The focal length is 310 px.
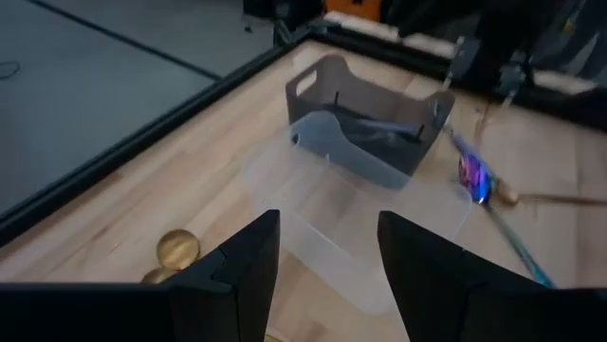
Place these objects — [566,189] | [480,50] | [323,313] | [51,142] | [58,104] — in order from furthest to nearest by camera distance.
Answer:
[58,104]
[51,142]
[480,50]
[566,189]
[323,313]

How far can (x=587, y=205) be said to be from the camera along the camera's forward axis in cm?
39.8

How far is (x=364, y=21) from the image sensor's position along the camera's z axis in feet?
2.49

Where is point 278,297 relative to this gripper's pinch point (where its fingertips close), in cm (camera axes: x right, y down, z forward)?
(-3.6, 9.9, 18.1)

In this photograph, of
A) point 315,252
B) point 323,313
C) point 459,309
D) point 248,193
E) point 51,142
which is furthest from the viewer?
point 51,142

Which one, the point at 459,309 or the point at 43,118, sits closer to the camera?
the point at 459,309

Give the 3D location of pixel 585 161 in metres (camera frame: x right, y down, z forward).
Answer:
(0.428, -0.019, 0.463)

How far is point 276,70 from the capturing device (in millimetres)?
584

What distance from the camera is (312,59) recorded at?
0.62 meters

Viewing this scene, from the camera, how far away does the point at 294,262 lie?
317 millimetres

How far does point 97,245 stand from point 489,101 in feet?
2.11

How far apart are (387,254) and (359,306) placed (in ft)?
0.73

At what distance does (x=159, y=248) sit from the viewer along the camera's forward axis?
0.976 ft

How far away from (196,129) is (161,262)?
8.51 inches

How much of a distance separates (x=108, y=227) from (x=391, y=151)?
0.32 metres

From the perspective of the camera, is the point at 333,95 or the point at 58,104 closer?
the point at 333,95

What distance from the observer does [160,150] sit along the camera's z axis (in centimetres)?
41.3

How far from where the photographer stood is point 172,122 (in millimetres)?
438

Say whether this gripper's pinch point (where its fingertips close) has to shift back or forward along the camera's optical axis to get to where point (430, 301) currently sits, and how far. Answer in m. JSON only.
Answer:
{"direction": "back", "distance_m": 0.038}

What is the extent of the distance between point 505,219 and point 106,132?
1.92 m

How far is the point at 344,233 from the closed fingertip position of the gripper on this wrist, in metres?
0.24

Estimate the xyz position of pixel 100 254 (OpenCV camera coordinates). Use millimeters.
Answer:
(-206, 80, 305)

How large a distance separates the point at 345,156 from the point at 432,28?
168 mm

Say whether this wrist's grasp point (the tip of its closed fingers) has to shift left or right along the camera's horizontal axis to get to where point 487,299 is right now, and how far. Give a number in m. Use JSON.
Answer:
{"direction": "right", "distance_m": 0.022}

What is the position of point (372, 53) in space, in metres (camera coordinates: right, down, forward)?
(0.140, -0.251, 0.640)

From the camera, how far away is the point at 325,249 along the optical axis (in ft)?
1.08
